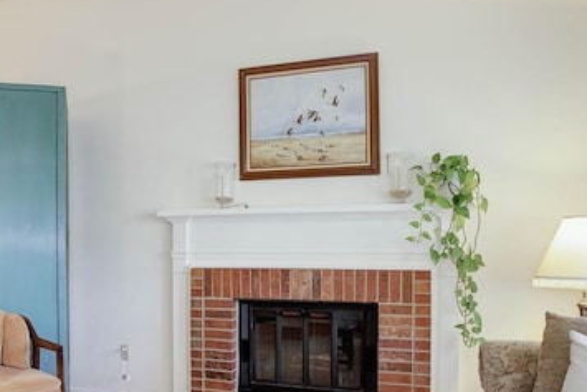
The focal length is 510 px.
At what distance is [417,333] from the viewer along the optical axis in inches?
119

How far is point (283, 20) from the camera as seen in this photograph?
3.45 metres

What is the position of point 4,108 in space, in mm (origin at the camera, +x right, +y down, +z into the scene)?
(-1918, -582, 3194)

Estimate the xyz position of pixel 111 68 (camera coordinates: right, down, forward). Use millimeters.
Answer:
(-1336, -920, 3651)

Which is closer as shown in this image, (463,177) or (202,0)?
(463,177)

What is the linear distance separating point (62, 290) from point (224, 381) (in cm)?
126

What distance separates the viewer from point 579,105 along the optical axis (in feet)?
10.2

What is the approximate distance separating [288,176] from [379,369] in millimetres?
1316

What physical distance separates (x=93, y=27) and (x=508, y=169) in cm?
295

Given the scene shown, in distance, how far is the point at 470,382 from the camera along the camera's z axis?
304 centimetres

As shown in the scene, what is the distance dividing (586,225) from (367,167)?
1.15m

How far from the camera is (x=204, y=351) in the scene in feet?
10.6

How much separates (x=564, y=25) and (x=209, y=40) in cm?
209

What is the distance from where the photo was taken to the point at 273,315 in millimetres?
3306

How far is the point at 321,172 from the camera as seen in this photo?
329 centimetres

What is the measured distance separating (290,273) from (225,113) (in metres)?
1.16

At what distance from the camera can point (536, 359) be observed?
7.18 feet

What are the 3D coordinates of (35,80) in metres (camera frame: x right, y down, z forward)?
(-1.99, -0.89, 3.76)

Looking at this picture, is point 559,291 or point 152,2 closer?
point 559,291

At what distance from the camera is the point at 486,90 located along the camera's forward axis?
319 centimetres
